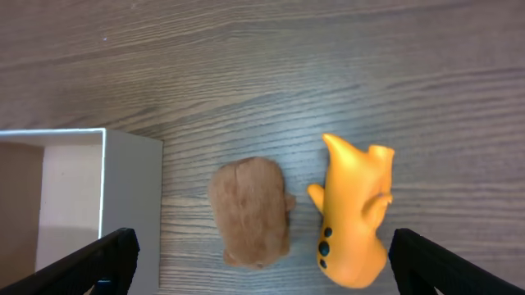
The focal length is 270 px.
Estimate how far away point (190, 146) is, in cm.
34.1
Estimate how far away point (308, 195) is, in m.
0.308
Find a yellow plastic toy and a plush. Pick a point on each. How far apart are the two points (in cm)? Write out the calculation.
Yellow plastic toy: pixel (353, 201), depth ~ 24.2 cm
Plush: pixel (252, 204), depth ~ 23.5 cm
Offset in the image plane ~ 9.2 cm
Depth offset = 24.2 - 23.5 = 0.7 cm
Straight-line distance = sqrt(offset in the image plane**2 + depth offset**2) = sqrt(9.2**2 + 0.7**2) = 9.2 cm
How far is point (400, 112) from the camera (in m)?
0.299
